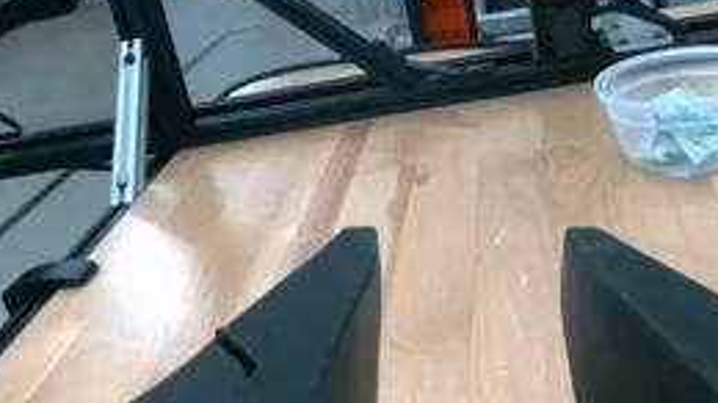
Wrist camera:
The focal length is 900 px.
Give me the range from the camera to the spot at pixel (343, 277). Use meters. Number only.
0.090
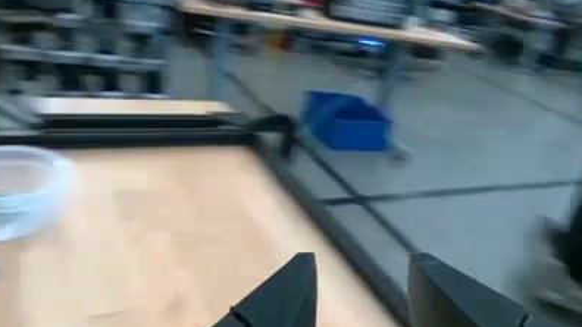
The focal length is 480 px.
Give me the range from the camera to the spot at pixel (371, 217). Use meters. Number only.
2.358
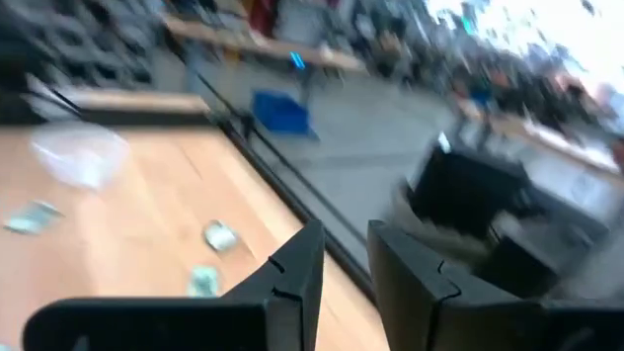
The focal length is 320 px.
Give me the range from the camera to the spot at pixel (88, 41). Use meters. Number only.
1.923
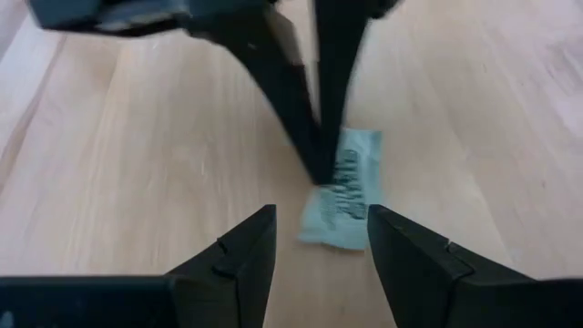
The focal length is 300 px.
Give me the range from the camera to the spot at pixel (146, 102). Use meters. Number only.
0.176
